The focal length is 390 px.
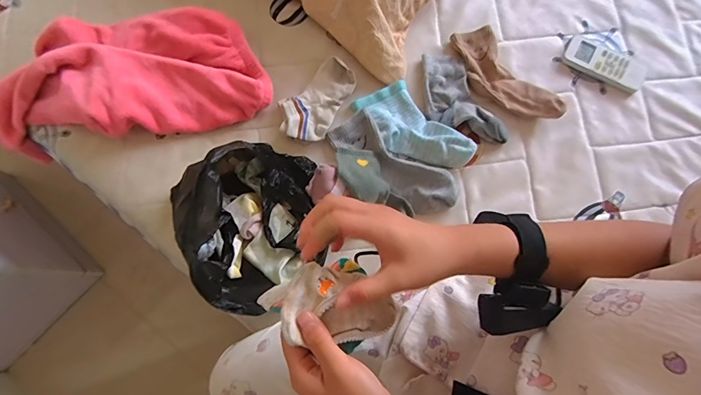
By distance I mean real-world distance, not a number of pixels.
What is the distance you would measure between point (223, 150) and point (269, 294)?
19.9 cm

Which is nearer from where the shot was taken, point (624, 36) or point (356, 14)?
point (356, 14)

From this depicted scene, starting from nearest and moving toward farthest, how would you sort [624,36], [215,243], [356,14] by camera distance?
[215,243], [356,14], [624,36]

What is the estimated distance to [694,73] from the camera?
64.7 cm

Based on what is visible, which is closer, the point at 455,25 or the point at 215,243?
the point at 215,243

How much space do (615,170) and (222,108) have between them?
61.8cm

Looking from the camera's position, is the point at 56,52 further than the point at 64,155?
No

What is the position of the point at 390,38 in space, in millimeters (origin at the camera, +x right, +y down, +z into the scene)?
(62, -248, 607)

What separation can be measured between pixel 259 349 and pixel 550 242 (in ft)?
1.160

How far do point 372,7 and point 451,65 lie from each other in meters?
0.158

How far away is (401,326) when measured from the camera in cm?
43.5

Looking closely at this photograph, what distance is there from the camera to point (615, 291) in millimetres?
270

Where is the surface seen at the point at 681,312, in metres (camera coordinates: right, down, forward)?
(0.187, 0.065, 0.220)

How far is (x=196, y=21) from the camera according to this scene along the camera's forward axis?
0.608 m

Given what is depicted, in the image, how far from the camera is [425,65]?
2.084 ft

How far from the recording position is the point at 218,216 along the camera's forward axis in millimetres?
471

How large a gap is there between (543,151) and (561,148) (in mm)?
27

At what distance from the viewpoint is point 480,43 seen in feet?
2.107

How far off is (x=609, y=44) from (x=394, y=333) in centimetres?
61.0

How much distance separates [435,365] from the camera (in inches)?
16.79

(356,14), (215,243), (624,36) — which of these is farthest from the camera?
(624,36)

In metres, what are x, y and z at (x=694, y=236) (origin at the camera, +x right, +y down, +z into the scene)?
(0.248, 0.028, 0.280)

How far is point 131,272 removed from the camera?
0.962m
